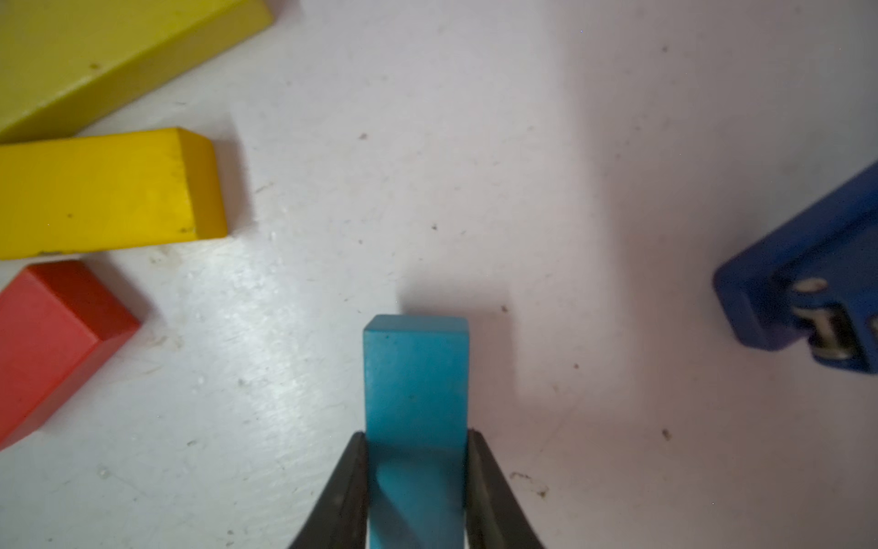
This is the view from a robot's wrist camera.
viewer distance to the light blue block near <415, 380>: 9 centimeters
